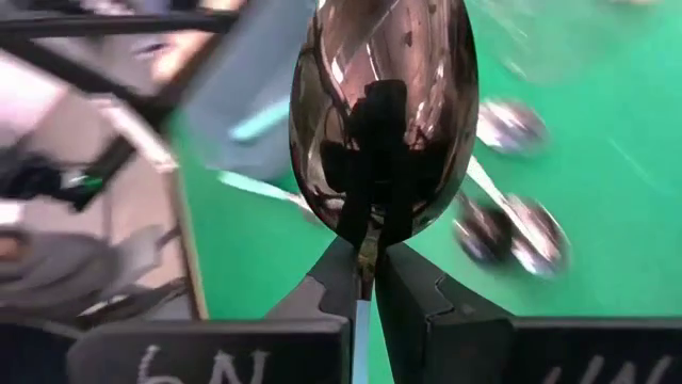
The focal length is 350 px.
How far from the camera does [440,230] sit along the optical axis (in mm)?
286

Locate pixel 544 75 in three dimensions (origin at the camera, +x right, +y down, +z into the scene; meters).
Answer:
(0.165, -0.094, 0.278)

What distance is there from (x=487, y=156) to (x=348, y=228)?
0.234m

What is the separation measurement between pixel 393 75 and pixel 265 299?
331 millimetres

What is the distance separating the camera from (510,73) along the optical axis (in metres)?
0.294

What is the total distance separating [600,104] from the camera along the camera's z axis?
25.1 centimetres

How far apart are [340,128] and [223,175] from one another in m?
0.417

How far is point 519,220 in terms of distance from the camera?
0.242 metres

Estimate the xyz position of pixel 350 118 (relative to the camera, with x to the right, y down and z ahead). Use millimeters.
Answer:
(2, -16, 76)

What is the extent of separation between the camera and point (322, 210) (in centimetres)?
8.6

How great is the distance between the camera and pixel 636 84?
0.242 m

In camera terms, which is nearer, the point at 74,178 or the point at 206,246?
the point at 206,246

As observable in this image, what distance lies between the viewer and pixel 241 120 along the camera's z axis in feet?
1.530

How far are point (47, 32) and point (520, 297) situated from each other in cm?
68.2

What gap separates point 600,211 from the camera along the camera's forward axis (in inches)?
9.13

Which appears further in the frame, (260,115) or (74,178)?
(74,178)

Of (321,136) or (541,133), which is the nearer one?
(321,136)
